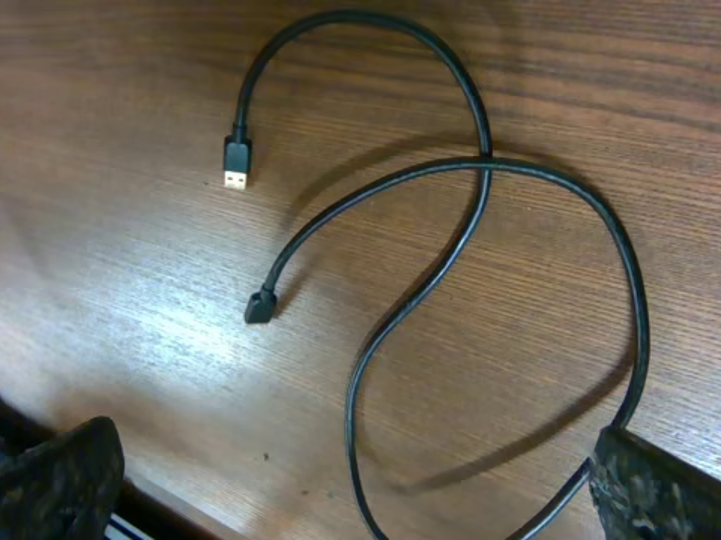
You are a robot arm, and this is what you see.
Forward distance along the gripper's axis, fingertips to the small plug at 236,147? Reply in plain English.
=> Counting only the direction the gripper points, the small plug at 236,147 is ahead of the jaw tips by 20.7cm.
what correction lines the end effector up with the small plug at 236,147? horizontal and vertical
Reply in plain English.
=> Depth aside, aligning with the small plug at 236,147 needs a move of 7.2cm left and 1.9cm up.
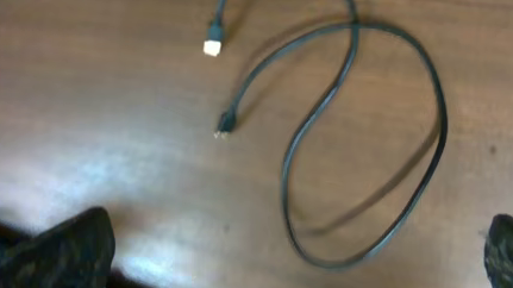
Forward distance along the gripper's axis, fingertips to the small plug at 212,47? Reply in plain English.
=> Counting only the direction the gripper points, the small plug at 212,47 is ahead of the jaw tips by 29.0cm.
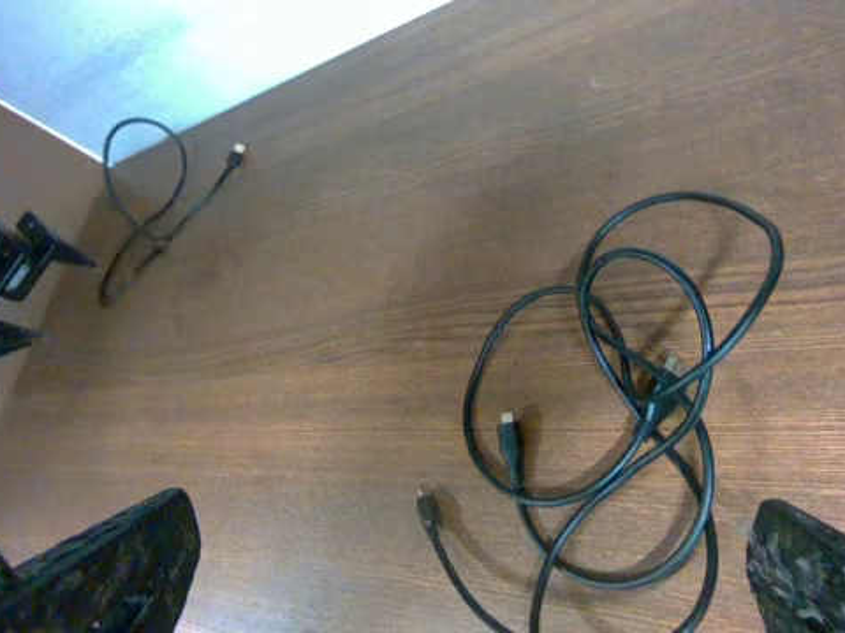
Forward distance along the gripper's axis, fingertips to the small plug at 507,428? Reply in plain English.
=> Counting only the direction the gripper points, the small plug at 507,428 is ahead of the jaw tips by 23.8cm.
